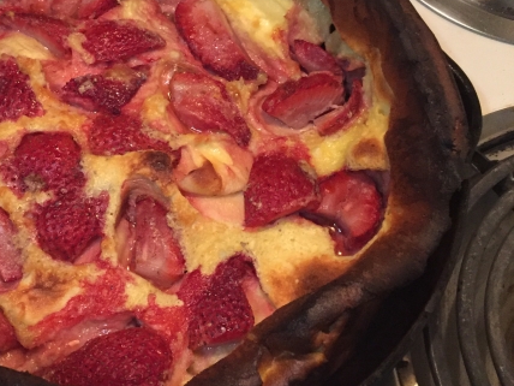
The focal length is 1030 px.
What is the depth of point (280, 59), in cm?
48.8
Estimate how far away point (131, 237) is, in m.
0.444
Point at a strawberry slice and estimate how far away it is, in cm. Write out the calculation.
Pixel: (118, 366)
Endpoints: (41, 374), (172, 360)
Size in the image = √((172 - 41)² + (374 - 360)²) = 132 px
Actual size ≈ 5.1 cm
Depth = focal length · actual size / size in the image = 1030 · 5.1 / 132 = 39.8 cm
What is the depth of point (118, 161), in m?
0.456
